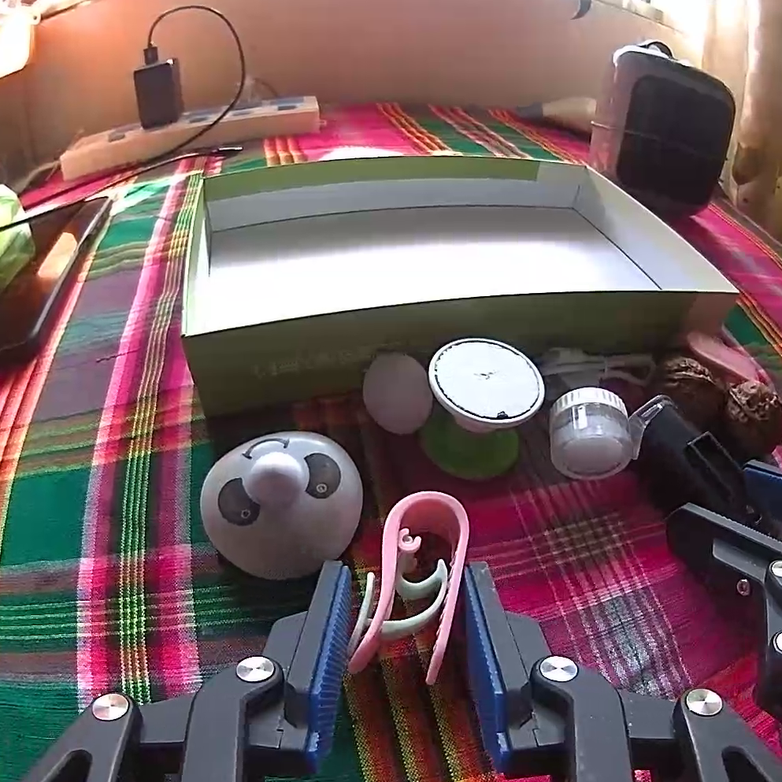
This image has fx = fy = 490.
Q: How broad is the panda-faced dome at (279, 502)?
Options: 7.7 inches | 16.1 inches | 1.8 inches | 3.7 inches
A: 1.8 inches
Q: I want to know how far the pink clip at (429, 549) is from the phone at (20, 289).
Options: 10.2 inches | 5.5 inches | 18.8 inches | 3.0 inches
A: 10.2 inches
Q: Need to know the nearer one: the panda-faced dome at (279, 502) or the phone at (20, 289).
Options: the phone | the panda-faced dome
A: the panda-faced dome
